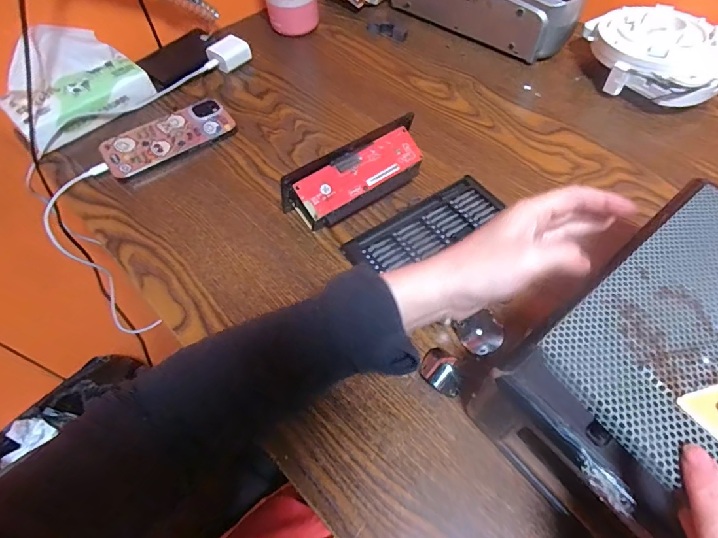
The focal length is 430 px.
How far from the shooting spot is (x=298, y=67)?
1.823 feet

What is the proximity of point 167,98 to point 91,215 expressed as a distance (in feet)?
0.578

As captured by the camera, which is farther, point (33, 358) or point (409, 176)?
point (33, 358)

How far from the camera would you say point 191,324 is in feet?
1.230

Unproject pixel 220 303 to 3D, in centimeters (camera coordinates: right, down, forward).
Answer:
(-12.2, 3.0, 38.3)

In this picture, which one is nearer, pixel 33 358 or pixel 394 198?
pixel 394 198

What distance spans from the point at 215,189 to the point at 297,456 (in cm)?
27.8

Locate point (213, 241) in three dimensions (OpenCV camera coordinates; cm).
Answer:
(-14.0, -2.7, 41.4)

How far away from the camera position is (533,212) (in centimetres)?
26.0

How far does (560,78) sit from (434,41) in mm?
173

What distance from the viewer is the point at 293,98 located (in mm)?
522

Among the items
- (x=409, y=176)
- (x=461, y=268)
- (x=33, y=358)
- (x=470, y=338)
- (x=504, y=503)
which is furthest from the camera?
(x=33, y=358)

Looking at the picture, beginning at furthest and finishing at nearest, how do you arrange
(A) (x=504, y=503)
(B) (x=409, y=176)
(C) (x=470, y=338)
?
(B) (x=409, y=176)
(C) (x=470, y=338)
(A) (x=504, y=503)

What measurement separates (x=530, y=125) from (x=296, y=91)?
28.7 cm

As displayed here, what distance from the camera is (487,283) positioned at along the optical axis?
249 millimetres

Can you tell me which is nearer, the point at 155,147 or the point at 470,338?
the point at 470,338

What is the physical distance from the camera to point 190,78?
531 millimetres

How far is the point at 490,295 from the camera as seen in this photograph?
0.252m

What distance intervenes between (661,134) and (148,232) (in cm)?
57.2

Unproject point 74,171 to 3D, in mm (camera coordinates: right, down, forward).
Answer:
(-316, -109, 478)

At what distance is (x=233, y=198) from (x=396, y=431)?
0.276 meters

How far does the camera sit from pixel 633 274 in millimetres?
246

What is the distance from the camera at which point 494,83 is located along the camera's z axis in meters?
0.531
